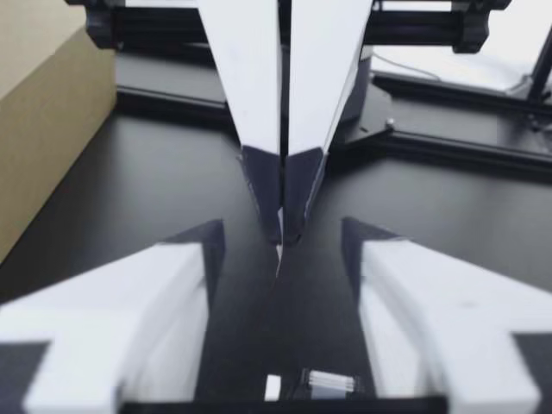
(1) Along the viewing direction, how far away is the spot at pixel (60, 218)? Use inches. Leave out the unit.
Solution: 18.8
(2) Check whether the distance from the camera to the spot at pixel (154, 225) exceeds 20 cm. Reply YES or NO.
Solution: YES
